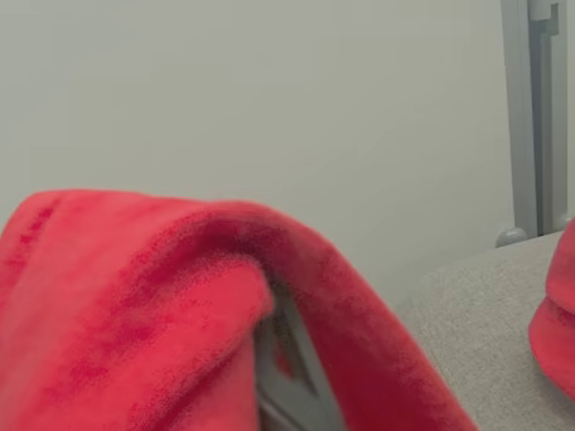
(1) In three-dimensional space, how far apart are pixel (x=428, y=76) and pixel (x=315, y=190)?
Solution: Roughly 7.3 inches.
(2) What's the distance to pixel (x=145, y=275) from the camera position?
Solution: Roughly 3.1 inches.
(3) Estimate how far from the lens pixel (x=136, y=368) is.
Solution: Roughly 2.8 inches.
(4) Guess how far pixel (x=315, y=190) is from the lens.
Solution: Roughly 29.9 inches.
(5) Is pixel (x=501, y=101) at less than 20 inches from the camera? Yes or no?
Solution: No.
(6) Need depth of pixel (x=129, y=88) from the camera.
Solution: Roughly 26.9 inches.
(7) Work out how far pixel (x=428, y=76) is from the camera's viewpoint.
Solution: Roughly 28.5 inches.
